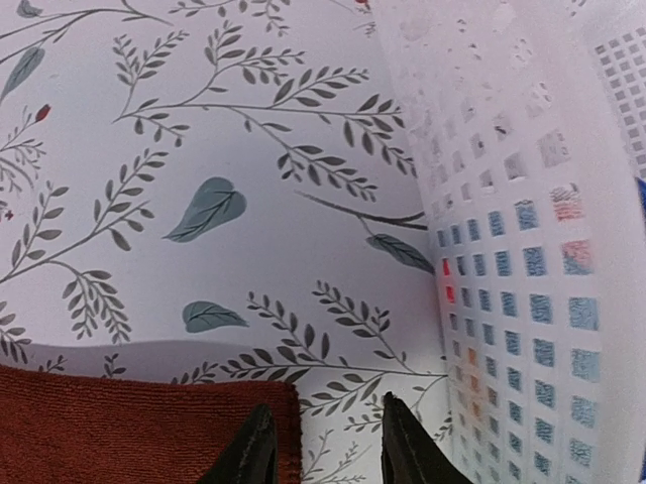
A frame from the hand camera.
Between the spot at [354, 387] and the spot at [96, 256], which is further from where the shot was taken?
the spot at [354, 387]
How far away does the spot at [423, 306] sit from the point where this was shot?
about 14.1cm
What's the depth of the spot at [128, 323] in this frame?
about 10.7cm
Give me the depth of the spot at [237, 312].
about 11.9cm
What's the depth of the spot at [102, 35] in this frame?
about 11.5cm
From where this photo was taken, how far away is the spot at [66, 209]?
about 10.4cm
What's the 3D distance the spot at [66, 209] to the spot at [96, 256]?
about 2.3cm
